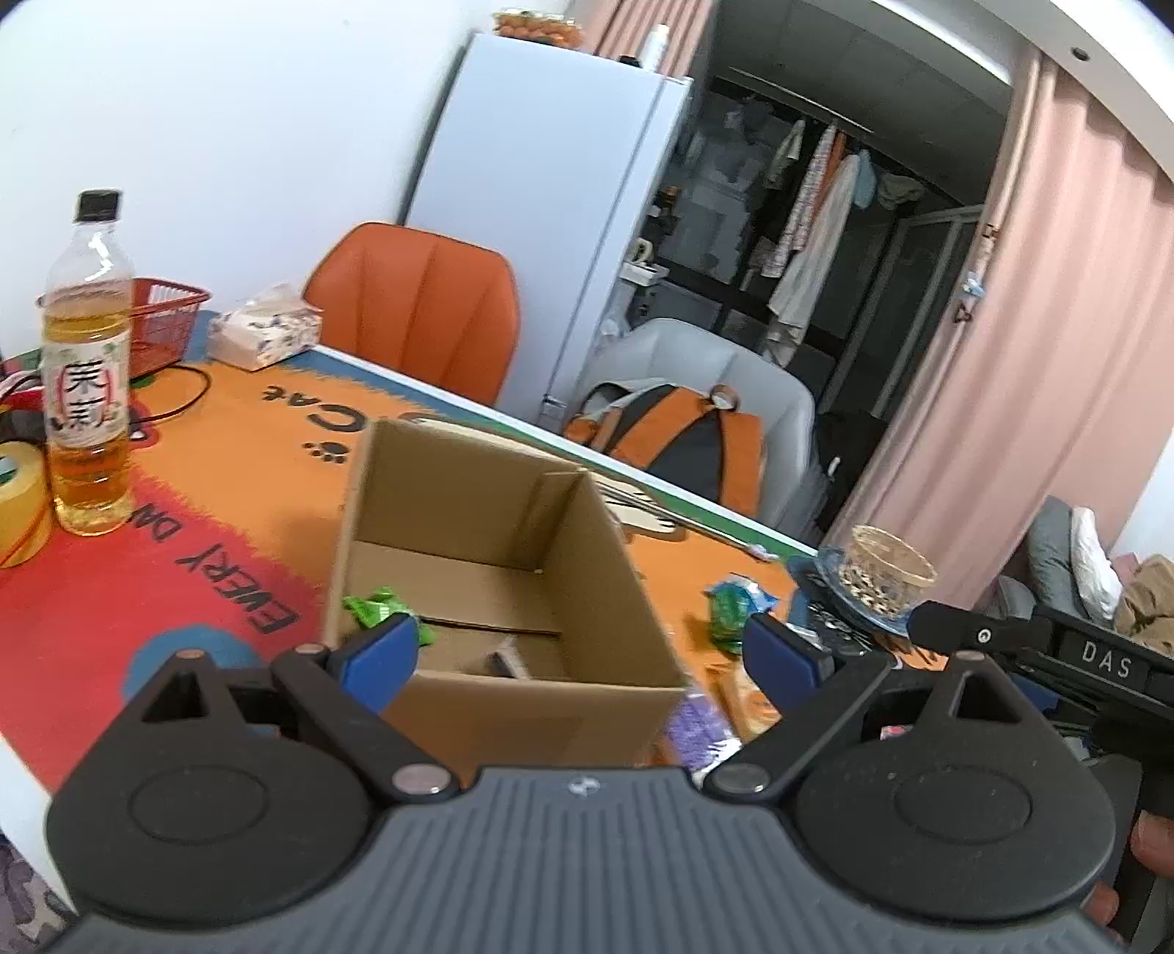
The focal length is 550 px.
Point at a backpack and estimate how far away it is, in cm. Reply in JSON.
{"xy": [695, 442], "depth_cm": 93.9}
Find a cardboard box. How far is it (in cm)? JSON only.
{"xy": [495, 541], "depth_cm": 40.2}
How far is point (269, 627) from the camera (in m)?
0.28
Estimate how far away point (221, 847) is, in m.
0.04
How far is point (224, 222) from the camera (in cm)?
66.8
